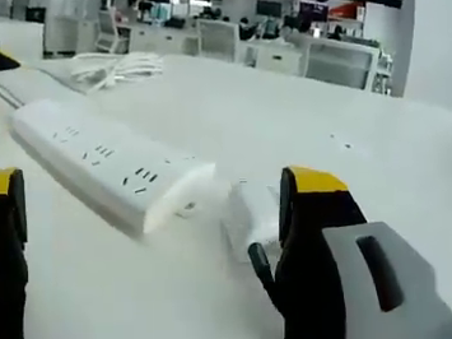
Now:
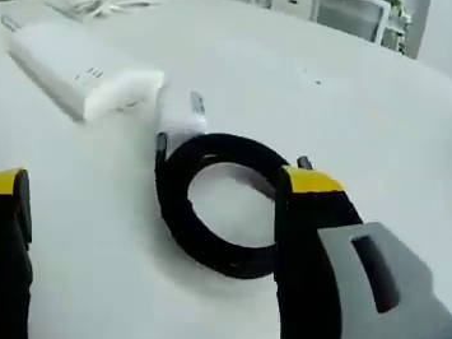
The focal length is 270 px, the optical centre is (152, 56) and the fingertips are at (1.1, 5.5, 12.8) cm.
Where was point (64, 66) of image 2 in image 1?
[100, 164]
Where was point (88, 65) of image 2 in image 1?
[135, 165]
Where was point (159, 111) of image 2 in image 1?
[246, 218]
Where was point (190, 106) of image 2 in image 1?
[276, 209]
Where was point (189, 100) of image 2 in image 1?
[272, 198]
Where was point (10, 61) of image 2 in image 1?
[15, 146]
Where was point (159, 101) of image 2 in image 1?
[240, 208]
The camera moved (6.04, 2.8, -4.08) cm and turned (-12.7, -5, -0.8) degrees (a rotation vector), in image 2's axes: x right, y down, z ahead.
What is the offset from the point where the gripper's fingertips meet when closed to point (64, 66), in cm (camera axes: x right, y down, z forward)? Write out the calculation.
In image 1: (100, 164)
Lens distortion: small
With the camera's turn undone = (100, 164) rotated by (12.7, 5, 0.8) degrees = (126, 98)
Parallax in x = 126 - 64 = 62 px
Pixels from centre = 126 - 152 = -26 px
Depth = (focal length * move right - pixels from centre * move ahead) / parallax = (270 * 6.04 - (-26) * (-4.08)) / 62 = (1630.8 - 106.08) / 62 = 1524.72 / 62 = 24.6 cm
Right of the camera ~ -8.3 cm
Down from the camera ~ 1.0 cm
From the fingertips = (right, down, depth) - fingertips = (-8.3, 1.0, 24.6) - (1.1, 5.5, 12.8) = (-9.4, -4.5, 11.8) cm
Between the fingers? no
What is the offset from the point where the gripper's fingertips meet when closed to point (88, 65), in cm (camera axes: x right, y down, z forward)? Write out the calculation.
In image 1: (135, 165)
Lens distortion: small
With the camera's turn undone = (135, 165) rotated by (12.7, 5, 0.8) degrees = (158, 100)
Parallax in x = 158 - 88 = 70 px
Pixels from centre = 158 - 152 = 6 px
Depth = (focal length * move right - pixels from centre * move ahead) / parallax = (270 * 6.04 - 6 * (-4.08)) / 70 = (1630.8 - (-24.48)) / 70 = 1655.28 / 70 = 23.6 cm
Right of the camera = (x - centre x) * depth / focal length = (88 - 152) * 23.6 / 270 = -5.6 cm
Down from the camera = (y - centre y) * depth / focal length = (65 - 56) * 23.6 / 270 = 0.8 cm
From the fingertips = (right, down, depth) - fingertips = (-5.6, 0.8, 23.6) - (1.1, 5.5, 12.8) = (-6.7, -4.7, 10.8) cm
Between the fingers? no
